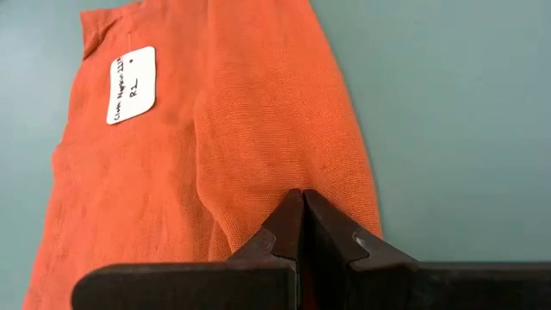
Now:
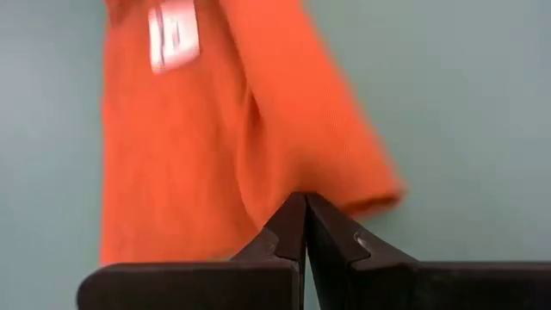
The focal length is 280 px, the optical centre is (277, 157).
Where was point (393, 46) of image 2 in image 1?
out of view
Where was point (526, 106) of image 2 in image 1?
out of view
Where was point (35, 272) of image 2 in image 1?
out of view
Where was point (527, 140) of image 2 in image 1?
out of view
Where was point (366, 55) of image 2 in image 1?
out of view
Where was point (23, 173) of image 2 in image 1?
out of view
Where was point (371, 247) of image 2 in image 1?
on the gripper
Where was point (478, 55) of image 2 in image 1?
out of view
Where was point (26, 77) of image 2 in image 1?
out of view
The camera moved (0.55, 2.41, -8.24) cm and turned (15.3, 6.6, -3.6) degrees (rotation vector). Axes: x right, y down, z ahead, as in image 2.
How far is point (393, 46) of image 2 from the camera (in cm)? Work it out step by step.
In image 1: out of view, so can't triangulate
Depth ≈ 18.0 cm
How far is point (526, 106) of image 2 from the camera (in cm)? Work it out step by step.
In image 1: out of view, so can't triangulate
Depth ≈ 14.6 cm
